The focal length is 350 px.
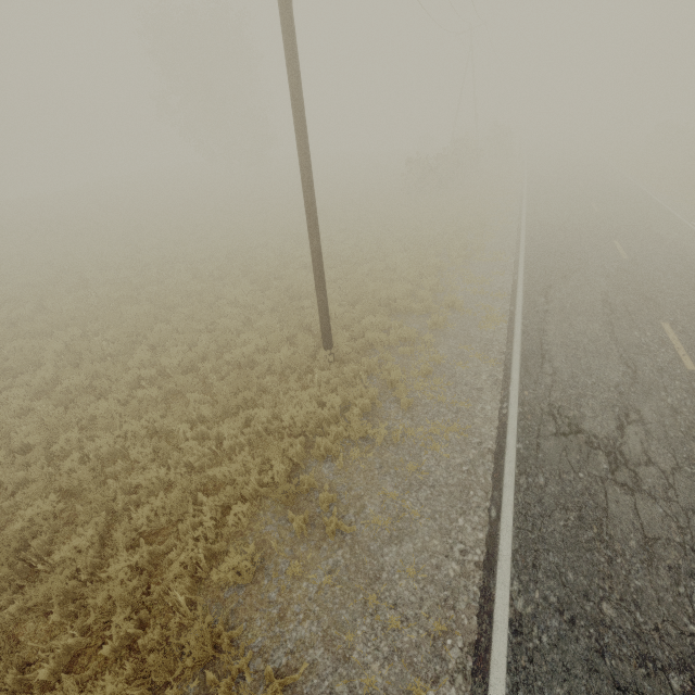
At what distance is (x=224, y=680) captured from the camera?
3988 mm

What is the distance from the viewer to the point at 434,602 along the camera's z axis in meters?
4.75

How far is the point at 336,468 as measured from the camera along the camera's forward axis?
21.8ft

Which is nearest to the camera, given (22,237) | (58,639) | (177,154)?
(58,639)

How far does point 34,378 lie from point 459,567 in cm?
1163

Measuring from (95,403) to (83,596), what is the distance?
16.3 feet

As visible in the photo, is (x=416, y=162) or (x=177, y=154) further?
(x=177, y=154)

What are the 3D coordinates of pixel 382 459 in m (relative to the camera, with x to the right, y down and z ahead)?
(0.68, 2.18, 6.73)

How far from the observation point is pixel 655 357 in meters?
8.36

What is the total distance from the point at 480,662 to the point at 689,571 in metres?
3.11

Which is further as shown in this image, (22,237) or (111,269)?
(22,237)

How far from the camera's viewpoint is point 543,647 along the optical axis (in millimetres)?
4145

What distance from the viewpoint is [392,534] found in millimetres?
5539

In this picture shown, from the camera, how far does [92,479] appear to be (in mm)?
6582

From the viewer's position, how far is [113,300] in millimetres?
13391

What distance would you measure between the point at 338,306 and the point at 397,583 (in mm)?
7991

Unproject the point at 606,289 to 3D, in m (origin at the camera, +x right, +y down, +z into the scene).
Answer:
(8.52, -1.91, 11.44)

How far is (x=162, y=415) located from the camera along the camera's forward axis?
8281 mm

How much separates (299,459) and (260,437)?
51.2 inches

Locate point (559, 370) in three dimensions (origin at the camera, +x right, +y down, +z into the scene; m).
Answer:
(5.05, 0.56, 8.27)

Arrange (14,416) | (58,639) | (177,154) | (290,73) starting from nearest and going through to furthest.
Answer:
1. (58,639)
2. (290,73)
3. (14,416)
4. (177,154)

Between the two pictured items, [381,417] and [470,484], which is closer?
[470,484]

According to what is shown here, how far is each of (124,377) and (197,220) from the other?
60.0ft
